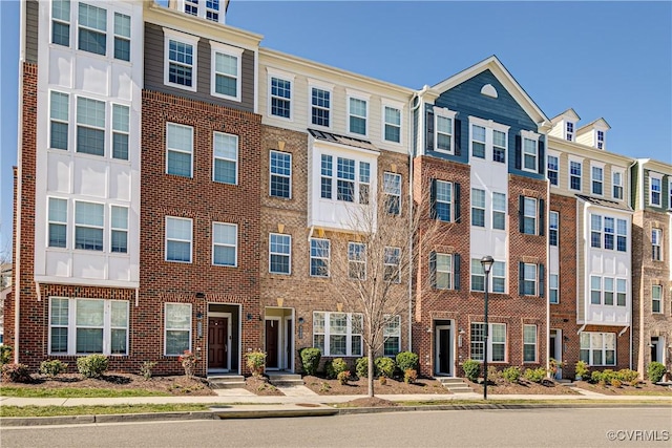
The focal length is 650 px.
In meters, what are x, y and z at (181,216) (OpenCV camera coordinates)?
(-5.40, -0.26, 22.61)

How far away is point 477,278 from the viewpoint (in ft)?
97.6

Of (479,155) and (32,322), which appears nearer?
(32,322)

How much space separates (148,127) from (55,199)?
3.96m

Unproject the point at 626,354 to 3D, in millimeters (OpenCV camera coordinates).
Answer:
(15855, 7110, 35406)

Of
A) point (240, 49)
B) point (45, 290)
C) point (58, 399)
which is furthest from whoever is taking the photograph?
point (240, 49)

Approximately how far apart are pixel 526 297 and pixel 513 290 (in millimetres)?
934

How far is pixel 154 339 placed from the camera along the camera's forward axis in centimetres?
2162

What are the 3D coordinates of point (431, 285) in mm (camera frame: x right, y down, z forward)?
(4060, 2647, 27703)

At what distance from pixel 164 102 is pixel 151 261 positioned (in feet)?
18.2

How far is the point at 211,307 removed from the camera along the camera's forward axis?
2436 centimetres

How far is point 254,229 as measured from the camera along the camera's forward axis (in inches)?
944

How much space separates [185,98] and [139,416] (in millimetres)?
12125

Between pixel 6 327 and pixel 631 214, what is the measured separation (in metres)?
31.5

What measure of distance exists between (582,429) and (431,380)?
429 inches

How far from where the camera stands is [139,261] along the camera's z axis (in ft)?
70.6

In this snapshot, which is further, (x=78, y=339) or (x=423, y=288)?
(x=423, y=288)

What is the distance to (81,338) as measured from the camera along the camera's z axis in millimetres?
20531

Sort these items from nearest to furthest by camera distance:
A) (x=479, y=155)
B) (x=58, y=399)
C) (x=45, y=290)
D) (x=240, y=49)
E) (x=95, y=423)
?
(x=95, y=423), (x=58, y=399), (x=45, y=290), (x=240, y=49), (x=479, y=155)

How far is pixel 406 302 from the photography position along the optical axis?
81.6 feet

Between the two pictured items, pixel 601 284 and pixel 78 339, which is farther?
pixel 601 284

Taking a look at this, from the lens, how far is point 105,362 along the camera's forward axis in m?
19.8

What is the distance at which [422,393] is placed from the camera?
24297 mm
